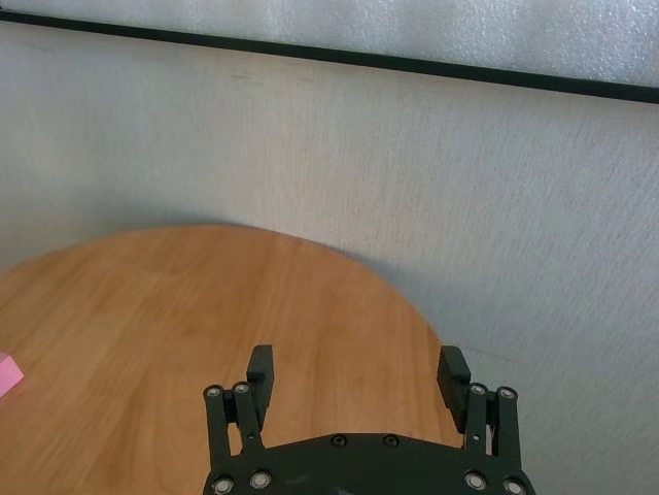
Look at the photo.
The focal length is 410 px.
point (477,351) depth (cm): 56
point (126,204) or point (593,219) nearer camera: point (593,219)
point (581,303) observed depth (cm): 46
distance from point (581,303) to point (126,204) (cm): 67
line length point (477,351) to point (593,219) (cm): 24
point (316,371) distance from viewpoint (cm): 39
